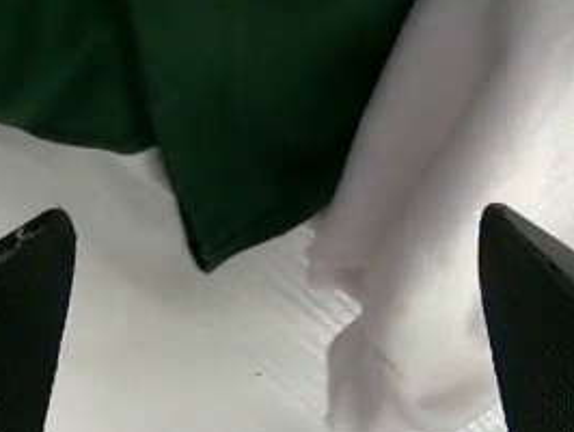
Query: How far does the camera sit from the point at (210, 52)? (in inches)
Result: 7.3 inches
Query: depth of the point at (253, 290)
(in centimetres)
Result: 24.4 centimetres
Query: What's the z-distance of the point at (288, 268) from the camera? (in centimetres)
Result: 24.4 centimetres
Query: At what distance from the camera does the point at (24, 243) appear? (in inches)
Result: 5.0 inches
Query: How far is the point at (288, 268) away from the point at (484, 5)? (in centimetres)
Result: 9.8 centimetres
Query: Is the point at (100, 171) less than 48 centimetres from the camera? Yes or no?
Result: yes
